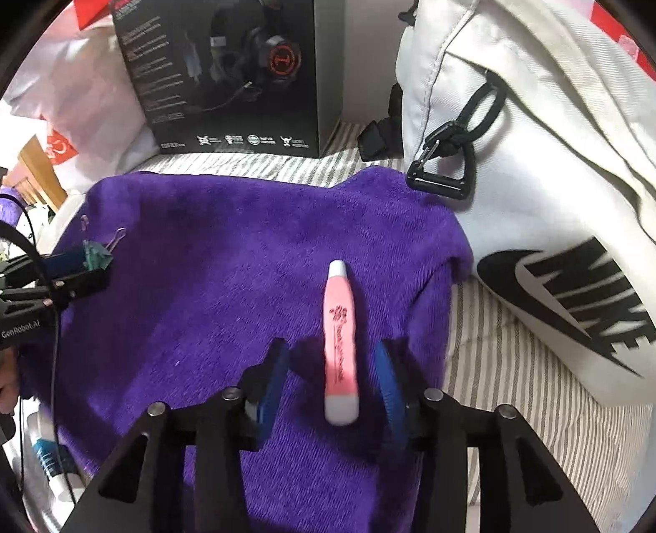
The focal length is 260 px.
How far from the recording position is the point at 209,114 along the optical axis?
0.20 metres

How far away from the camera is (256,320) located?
14.0 cm

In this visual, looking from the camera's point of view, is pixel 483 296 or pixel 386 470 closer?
pixel 386 470

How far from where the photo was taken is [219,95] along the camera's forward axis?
17.9 centimetres

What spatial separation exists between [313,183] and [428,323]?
0.496 ft

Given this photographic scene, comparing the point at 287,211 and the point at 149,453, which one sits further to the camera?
the point at 287,211

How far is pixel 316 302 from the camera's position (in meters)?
0.14

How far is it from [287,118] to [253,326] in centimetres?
17.2

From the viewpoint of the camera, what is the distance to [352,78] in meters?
0.22

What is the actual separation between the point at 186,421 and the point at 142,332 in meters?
0.11

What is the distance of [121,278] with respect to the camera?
158 mm

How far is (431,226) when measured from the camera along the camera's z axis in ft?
0.41

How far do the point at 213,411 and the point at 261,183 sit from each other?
13.2 centimetres

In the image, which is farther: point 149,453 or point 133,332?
point 133,332

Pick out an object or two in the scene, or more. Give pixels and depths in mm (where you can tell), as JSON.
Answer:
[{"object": "white Nike bag", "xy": [548, 172]}, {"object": "pink pen", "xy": [340, 338], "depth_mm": 123}]

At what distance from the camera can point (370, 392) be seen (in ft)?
0.39

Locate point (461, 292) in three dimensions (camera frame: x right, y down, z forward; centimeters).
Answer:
(8.8, 1.6, 15.2)

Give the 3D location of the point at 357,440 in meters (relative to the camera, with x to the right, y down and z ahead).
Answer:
(0.014, 0.086, 0.105)
